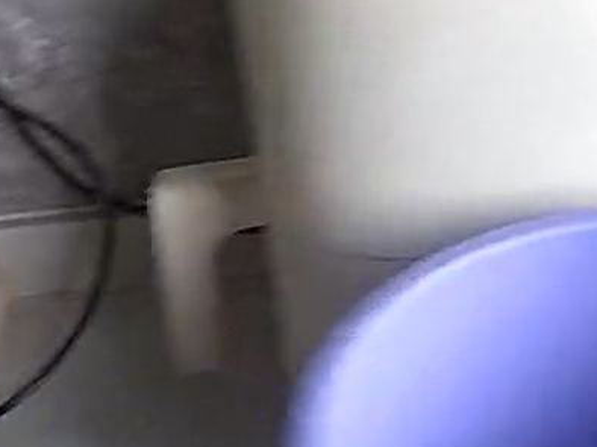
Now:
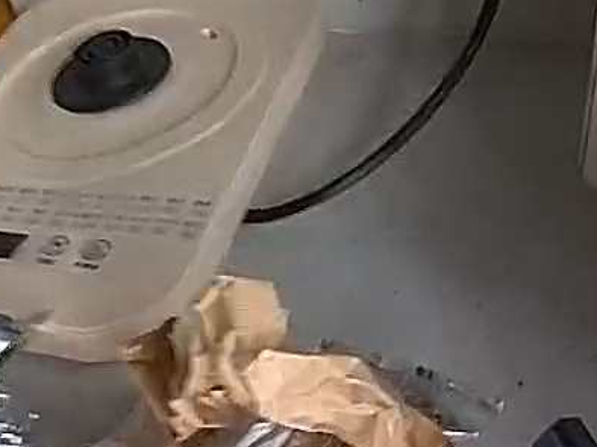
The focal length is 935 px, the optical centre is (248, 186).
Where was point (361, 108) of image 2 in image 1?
[37, 344]
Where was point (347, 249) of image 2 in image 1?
[34, 439]
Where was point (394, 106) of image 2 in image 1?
[56, 339]
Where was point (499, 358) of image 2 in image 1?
out of view
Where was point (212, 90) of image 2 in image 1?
out of view
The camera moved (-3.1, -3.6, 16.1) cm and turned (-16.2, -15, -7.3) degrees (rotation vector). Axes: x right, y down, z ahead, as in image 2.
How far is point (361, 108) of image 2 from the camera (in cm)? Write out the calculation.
In image 1: (37, 344)
Lens distortion: too large to triangulate
Depth ≈ 41.1 cm
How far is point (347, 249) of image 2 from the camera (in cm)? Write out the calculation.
In image 1: (34, 439)
Lens distortion: too large to triangulate
Depth ≈ 34.9 cm
